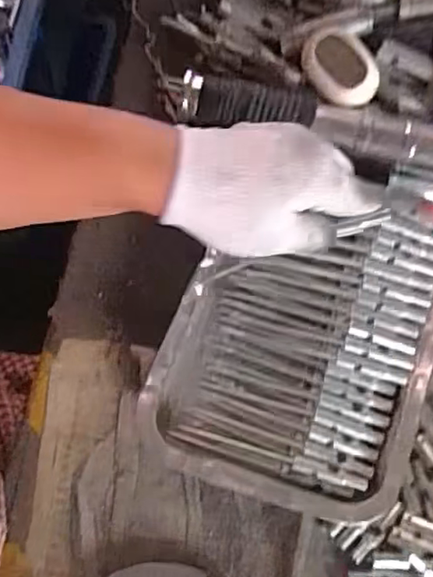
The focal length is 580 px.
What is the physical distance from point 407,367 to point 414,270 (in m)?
0.074

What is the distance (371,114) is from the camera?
484 mm

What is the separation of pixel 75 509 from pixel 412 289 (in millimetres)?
290

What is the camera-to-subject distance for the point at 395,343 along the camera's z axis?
431mm

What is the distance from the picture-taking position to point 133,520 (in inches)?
14.89

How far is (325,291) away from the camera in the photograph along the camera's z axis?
17.62 inches

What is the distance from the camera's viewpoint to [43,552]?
360mm

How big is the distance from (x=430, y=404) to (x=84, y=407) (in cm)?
25.2

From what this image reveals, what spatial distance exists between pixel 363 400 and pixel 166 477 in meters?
0.149

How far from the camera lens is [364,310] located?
0.435m

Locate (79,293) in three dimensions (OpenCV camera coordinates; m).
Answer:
(-0.106, 0.007, 0.441)

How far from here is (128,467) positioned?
392 mm

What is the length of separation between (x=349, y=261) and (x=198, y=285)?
0.384ft

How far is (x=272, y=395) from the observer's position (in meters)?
0.417

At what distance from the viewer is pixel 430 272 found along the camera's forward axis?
45.8 cm

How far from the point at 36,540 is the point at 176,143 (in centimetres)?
26.9

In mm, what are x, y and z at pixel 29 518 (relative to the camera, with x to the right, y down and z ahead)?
(-129, 160, 370)

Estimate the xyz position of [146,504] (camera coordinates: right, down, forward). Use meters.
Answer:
(-0.049, 0.153, 0.384)
